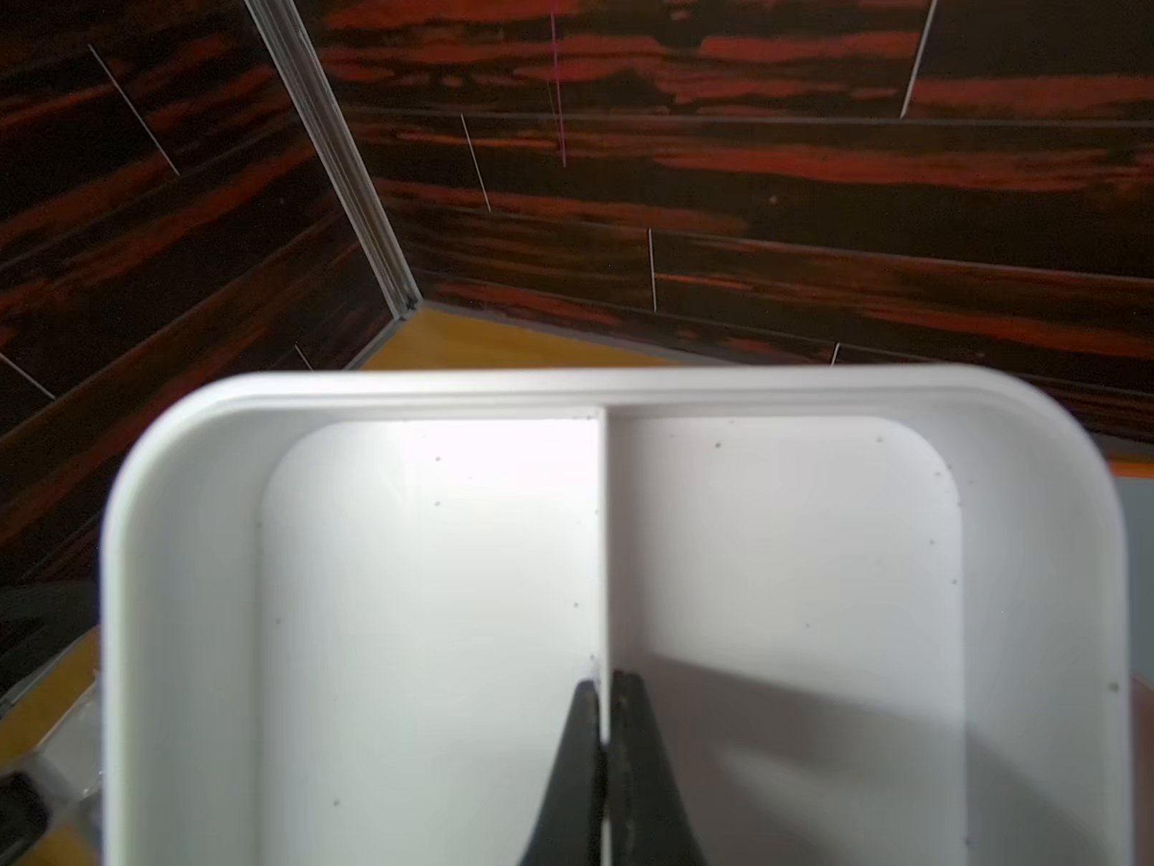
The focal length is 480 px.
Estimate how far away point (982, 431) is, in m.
0.090
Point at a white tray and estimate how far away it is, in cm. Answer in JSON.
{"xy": [433, 561], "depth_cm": 10.3}
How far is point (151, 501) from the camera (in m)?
0.083
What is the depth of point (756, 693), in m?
0.108
